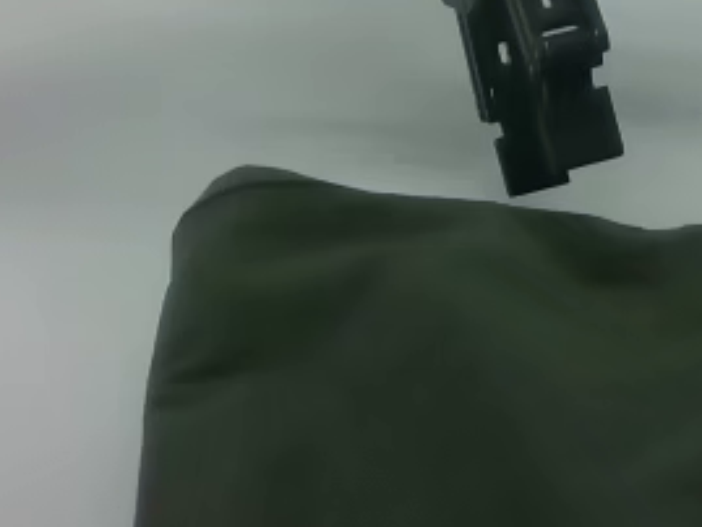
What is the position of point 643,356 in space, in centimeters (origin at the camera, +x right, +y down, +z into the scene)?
(7.8, 2.5, 42.1)

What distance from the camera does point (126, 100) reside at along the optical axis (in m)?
0.58

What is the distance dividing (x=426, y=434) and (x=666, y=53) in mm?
331

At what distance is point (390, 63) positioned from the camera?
0.63 m

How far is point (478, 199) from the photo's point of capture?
1.725 ft

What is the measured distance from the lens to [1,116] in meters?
0.56

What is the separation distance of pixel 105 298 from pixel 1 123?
0.12 metres

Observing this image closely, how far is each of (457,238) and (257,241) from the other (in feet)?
0.19

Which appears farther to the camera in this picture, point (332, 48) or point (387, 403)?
point (332, 48)

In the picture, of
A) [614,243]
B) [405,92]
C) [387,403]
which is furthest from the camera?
[405,92]

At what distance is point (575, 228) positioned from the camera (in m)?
0.47

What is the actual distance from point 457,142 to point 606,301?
13.8cm

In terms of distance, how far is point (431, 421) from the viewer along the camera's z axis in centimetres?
38.5

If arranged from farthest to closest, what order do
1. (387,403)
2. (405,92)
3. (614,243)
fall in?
(405,92)
(614,243)
(387,403)

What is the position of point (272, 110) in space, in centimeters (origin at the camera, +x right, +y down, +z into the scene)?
(-2.8, -5.6, 58.0)

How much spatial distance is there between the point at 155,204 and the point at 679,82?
0.783 ft

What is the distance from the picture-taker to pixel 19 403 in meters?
0.41

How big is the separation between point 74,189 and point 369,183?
0.09 meters

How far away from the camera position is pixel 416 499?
0.36 metres

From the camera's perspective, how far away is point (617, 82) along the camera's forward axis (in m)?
0.63

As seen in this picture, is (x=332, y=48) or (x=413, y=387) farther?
(x=332, y=48)

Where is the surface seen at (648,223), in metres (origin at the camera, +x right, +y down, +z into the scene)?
(0.098, -0.013, 0.517)
